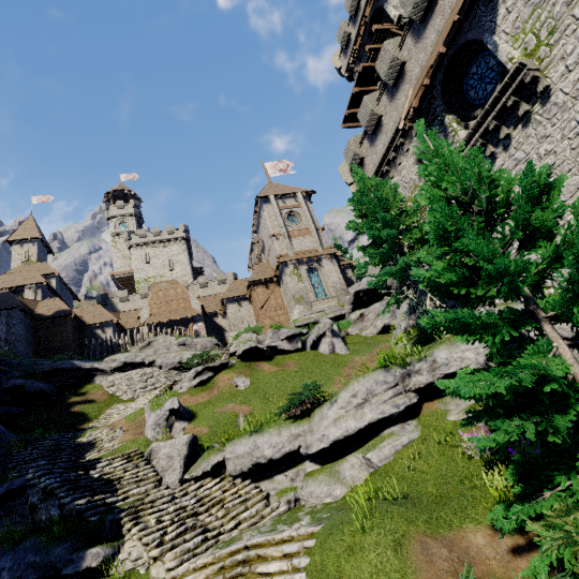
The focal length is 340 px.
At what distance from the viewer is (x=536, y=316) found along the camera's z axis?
18.5ft

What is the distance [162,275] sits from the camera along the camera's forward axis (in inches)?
2437

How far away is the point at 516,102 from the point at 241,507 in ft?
56.1

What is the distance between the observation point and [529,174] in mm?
5538

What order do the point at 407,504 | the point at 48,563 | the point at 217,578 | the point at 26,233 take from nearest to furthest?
the point at 407,504, the point at 217,578, the point at 48,563, the point at 26,233

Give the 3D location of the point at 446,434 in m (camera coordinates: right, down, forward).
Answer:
(4.15, 3.84, 9.03)

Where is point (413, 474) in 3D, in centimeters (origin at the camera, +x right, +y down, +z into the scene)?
(300, 447, 826)

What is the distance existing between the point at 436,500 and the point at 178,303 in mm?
35346

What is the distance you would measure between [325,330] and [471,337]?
1809cm

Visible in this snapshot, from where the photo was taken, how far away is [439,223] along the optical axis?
6030 millimetres

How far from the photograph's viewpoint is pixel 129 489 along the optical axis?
12.4 m

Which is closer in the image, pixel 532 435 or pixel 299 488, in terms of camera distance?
pixel 532 435

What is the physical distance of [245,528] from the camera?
394 inches

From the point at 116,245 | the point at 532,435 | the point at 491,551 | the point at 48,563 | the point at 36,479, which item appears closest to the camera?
the point at 532,435

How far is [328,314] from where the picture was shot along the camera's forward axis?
3145 centimetres

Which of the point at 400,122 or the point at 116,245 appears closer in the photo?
the point at 400,122

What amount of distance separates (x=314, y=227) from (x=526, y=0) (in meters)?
27.2

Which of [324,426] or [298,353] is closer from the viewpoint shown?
[324,426]

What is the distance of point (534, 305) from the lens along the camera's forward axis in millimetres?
5688

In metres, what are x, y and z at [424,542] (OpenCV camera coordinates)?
(2.22, 4.16, 5.62)

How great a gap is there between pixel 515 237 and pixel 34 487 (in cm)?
1627

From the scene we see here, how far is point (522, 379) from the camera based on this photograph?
4.52m

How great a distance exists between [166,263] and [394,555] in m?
63.2
